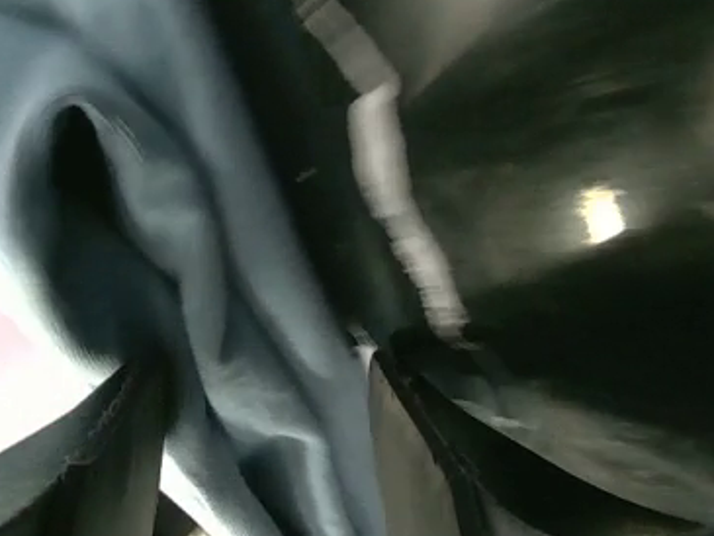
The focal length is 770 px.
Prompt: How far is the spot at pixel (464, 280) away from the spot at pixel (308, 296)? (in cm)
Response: roughly 3.8 cm

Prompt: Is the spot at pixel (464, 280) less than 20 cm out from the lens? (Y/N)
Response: Y

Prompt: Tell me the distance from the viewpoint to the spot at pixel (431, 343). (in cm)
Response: roughly 13.1 cm

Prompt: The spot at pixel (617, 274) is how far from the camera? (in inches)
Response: roughly 3.3 in

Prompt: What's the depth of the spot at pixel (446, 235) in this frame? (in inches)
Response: roughly 4.1 in

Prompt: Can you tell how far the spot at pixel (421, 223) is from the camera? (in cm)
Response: roughly 10.5 cm

